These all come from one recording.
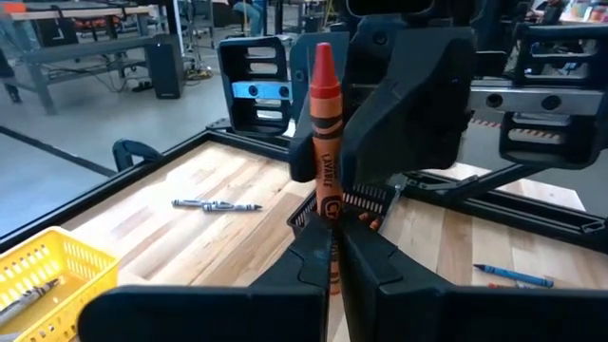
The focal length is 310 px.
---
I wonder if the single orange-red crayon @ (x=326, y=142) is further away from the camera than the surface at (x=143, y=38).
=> no
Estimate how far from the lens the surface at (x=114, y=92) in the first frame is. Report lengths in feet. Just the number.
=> 11.3
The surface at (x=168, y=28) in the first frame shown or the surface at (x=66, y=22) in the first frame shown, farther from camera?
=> surface at (x=168, y=28) in the first frame shown
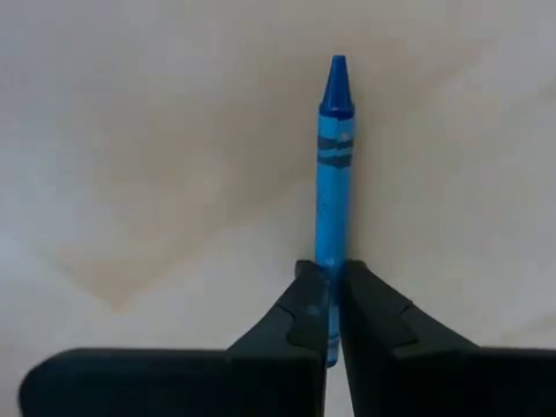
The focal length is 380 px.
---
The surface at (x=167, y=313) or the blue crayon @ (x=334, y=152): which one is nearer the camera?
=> blue crayon @ (x=334, y=152)
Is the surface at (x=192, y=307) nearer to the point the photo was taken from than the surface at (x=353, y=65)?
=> no
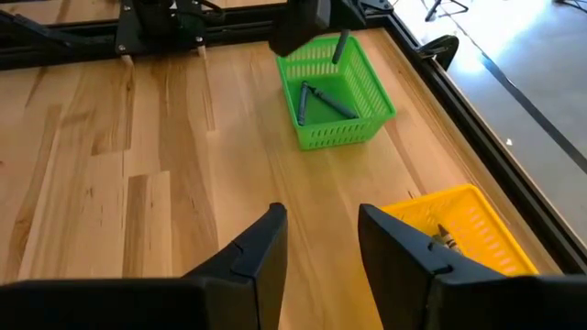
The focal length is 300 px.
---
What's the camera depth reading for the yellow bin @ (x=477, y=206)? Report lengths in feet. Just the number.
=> 0.9
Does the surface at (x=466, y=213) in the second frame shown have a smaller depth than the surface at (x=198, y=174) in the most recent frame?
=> yes
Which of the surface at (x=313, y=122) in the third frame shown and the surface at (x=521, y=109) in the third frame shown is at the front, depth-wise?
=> surface at (x=313, y=122) in the third frame shown
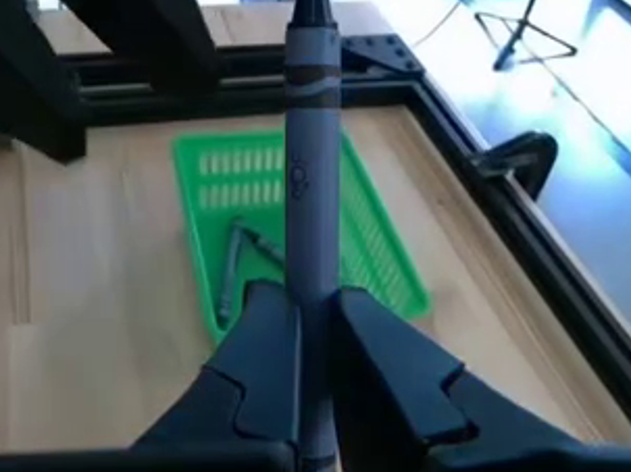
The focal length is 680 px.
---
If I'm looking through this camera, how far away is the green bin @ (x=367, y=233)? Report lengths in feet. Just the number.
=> 1.3
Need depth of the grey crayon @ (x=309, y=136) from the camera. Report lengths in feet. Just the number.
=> 0.3
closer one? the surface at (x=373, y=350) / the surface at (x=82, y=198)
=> surface at (x=373, y=350)
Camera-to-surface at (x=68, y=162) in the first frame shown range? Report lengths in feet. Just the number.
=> 7.2
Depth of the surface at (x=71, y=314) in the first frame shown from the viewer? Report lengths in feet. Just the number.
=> 0.9
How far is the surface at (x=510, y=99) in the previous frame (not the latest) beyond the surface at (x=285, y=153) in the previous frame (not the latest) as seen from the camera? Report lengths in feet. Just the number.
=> 4.6
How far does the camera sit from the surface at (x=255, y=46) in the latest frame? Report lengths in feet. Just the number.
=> 1.9
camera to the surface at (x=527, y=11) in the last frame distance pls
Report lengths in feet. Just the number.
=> 8.7
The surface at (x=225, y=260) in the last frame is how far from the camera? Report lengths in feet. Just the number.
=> 1.3
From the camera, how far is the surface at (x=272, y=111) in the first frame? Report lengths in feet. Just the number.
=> 0.6
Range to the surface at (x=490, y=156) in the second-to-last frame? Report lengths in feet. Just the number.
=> 1.2
